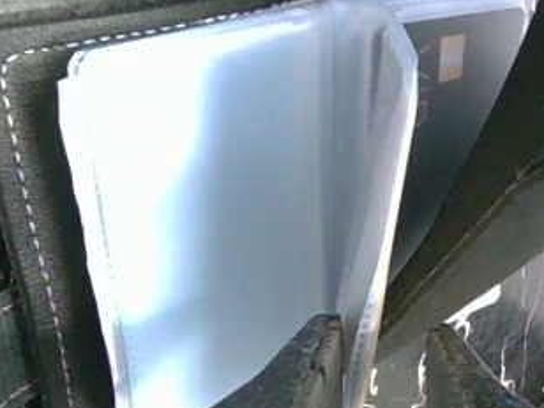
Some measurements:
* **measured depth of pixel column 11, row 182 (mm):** 131
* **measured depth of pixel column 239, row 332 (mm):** 173
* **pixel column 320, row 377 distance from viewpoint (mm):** 111
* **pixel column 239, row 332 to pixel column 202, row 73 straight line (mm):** 59
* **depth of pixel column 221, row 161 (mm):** 156
